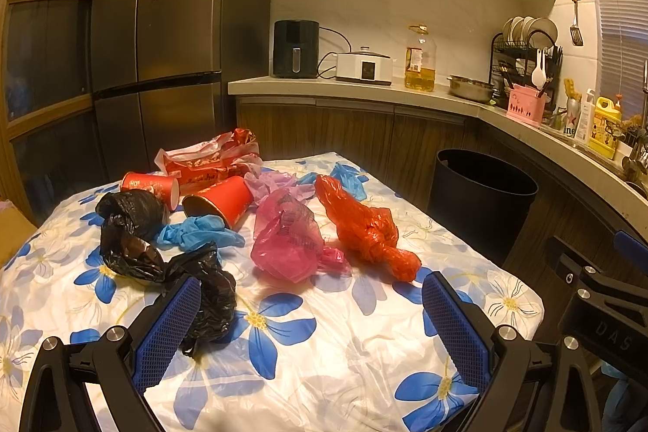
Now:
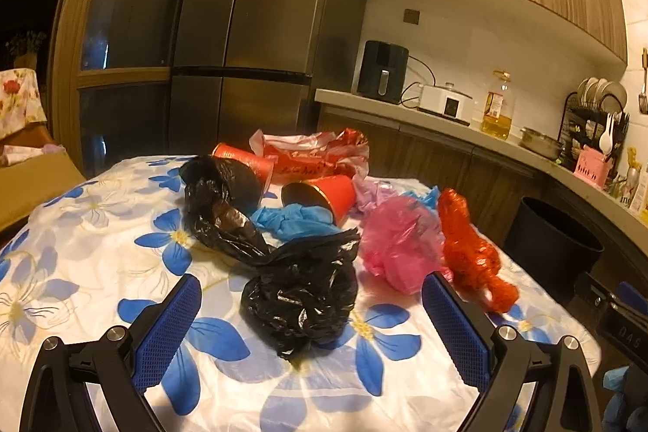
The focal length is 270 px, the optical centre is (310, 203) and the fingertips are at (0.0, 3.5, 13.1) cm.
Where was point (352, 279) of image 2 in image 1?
[217, 284]
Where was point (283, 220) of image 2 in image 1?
[183, 234]
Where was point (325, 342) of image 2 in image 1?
[217, 338]
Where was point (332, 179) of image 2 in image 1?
[224, 183]
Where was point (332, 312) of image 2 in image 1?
[207, 315]
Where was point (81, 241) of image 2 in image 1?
[36, 294]
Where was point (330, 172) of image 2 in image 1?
[224, 175]
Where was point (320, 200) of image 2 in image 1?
[210, 209]
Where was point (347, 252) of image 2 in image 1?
[206, 264]
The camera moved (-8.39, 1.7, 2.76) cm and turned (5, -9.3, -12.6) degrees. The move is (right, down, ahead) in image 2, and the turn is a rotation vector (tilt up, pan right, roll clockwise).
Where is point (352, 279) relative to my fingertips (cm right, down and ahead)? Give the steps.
In image 1: (217, 284)
Lens distortion: too large to triangulate
Depth ≈ 17.9 cm
Right of the camera ≈ 2.9 cm
Down from the camera ≈ 5.2 cm
From the fingertips = (right, down, depth) - fingertips = (2.9, 5.2, 17.9) - (0.0, 3.5, 13.1) = (2.9, 1.7, 4.8) cm
Between the fingers? no
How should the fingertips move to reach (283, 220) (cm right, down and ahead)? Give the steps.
In image 1: (183, 234)
Lens distortion: too large to triangulate
Depth ≈ 29.5 cm
Right of the camera = (x - centre x) × depth / focal length = (283 - 310) × 29.5 / 270 = -3.0 cm
Down from the camera = (y - centre y) × depth / focal length = (220 - 203) × 29.5 / 270 = 1.9 cm
From the fingertips = (right, down, depth) - fingertips = (-3.0, 1.9, 29.5) - (0.0, 3.5, 13.1) = (-3.0, -1.6, 16.4) cm
Between the fingers? no
